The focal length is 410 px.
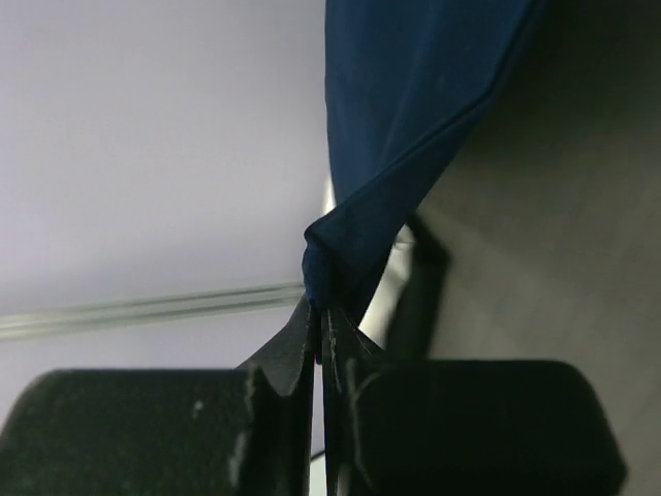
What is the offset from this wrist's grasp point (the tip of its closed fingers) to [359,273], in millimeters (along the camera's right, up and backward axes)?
(15, 9, -11)

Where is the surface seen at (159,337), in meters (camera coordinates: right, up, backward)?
(-0.261, -0.132, -0.612)

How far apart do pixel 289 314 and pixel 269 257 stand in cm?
10.4

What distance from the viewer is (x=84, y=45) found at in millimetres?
441

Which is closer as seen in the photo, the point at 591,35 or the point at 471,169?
the point at 591,35

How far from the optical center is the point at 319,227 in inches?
5.82

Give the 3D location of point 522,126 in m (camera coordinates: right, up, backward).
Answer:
(0.138, 0.090, -0.293)

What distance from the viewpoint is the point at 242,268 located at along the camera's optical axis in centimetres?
66.2

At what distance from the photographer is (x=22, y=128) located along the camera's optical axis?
46.6 cm

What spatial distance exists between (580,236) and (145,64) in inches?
18.84

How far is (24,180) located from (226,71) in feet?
0.930

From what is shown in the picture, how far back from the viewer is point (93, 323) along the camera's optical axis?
60.5cm

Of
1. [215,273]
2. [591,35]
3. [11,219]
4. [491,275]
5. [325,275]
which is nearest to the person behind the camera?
[325,275]

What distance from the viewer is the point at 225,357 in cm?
59.8

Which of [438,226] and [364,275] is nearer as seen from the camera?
[364,275]

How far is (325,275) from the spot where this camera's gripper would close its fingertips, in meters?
0.012

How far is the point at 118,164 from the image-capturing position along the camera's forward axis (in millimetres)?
518

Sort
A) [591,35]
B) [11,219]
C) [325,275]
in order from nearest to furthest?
[325,275]
[591,35]
[11,219]

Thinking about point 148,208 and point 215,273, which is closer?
point 148,208

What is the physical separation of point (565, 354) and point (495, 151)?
16.1 cm

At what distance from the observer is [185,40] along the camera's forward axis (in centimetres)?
46.7

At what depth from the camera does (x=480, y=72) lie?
0.174 m

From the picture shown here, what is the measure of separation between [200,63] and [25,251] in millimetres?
347

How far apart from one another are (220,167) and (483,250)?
374mm

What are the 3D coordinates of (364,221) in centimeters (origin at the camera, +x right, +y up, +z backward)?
(1.2, 1.1, -15.3)

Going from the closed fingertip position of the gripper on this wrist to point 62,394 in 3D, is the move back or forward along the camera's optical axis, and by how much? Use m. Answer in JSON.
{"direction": "back", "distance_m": 0.117}

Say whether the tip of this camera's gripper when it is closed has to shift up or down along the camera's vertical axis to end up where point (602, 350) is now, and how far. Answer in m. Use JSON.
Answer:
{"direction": "down", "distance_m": 0.043}
